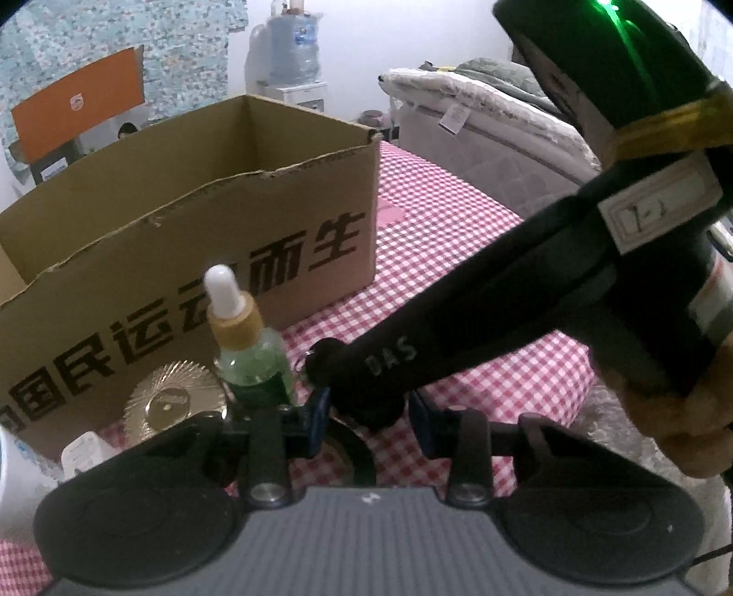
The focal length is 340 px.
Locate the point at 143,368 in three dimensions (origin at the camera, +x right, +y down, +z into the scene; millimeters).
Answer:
(-131, 31, 163)

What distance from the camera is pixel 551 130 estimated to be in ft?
1.477

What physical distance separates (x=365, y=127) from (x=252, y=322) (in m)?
0.126

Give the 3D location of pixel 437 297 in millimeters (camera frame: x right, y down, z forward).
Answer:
(14, -3, 71)

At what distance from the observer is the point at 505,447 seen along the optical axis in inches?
3.55

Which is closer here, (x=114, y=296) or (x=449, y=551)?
(x=449, y=551)

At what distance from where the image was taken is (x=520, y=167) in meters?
0.543

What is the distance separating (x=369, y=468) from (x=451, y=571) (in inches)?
4.40

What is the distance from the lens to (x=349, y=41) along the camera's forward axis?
1.544 metres

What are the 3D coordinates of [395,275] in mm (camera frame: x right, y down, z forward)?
(19, -29, 263)

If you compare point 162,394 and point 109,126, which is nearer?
point 162,394

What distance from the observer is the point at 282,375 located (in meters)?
0.153

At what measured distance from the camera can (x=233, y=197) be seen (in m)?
0.140

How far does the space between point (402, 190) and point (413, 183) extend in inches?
0.85

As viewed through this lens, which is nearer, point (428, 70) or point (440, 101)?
point (440, 101)

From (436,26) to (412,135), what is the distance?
6.213 ft

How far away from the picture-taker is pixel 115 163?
0.779 feet

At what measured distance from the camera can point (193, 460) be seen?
67 millimetres

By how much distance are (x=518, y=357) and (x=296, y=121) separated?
9.32 inches

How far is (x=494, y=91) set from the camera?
1.679 ft

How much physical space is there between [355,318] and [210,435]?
15.8cm

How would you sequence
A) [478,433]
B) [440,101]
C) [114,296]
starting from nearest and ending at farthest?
[478,433], [114,296], [440,101]

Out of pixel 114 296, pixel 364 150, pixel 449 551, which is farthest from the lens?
pixel 364 150
